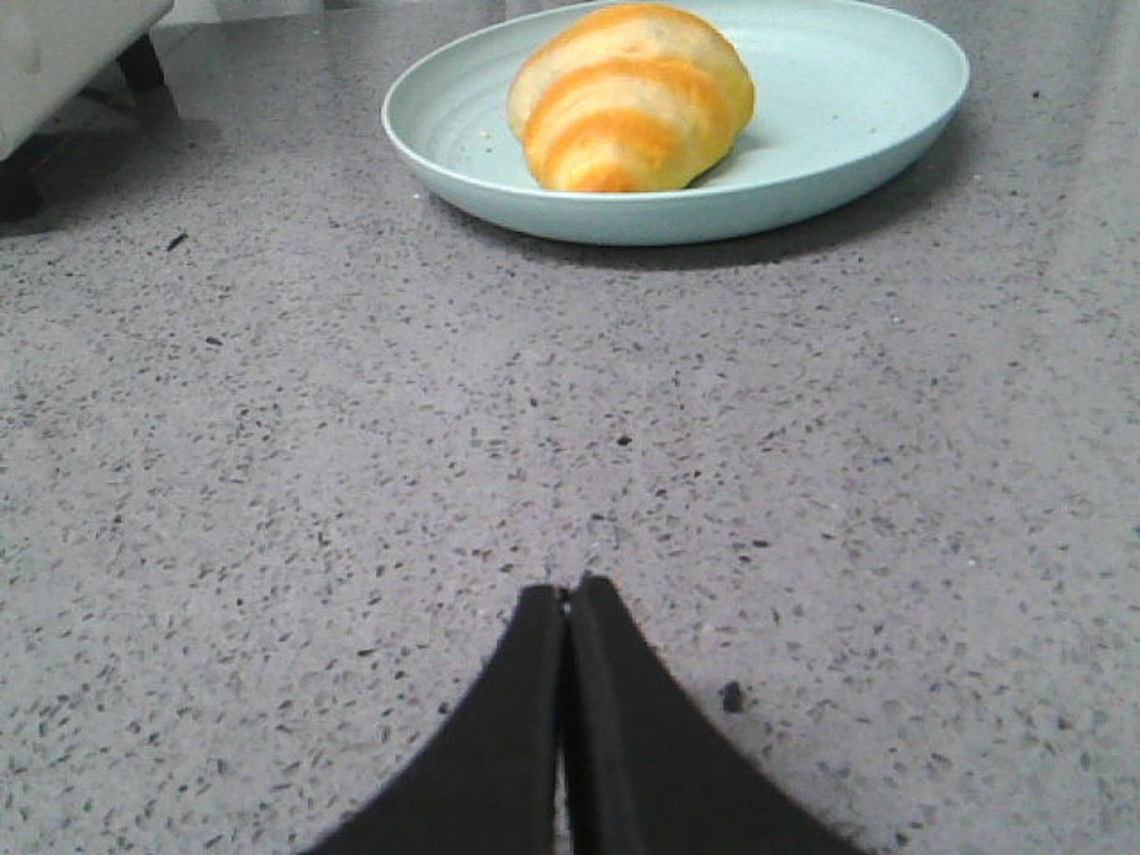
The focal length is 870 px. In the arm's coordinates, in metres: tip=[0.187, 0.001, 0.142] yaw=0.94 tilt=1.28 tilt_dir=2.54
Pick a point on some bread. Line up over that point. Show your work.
Bread: at (627, 98)
Where the gripper would land: (613, 785)
Error right in the picture: about 0.021 m
Error up in the picture: about 0.192 m
Picture right, in the arm's axes = (cos(yaw), sin(yaw)) = (cos(0.94), sin(0.94)) = (0.590, 0.808)
Picture up, in the arm's axes = (-sin(yaw), cos(yaw)) = (-0.808, 0.590)
Move = error right * picture right + error up * picture up = 0.021 * (0.590, 0.808) + 0.192 * (-0.808, 0.590) = (-0.143, 0.130) m
Target = tip + move = (0.187, 0.001) + (-0.143, 0.130) = (0.044, 0.131) m
Distance to move = sqrt((-0.143)^2 + 0.130^2) = 0.193 m
Lined up before the move (within 0.02 m)? 0.193 >= 0.02, so no
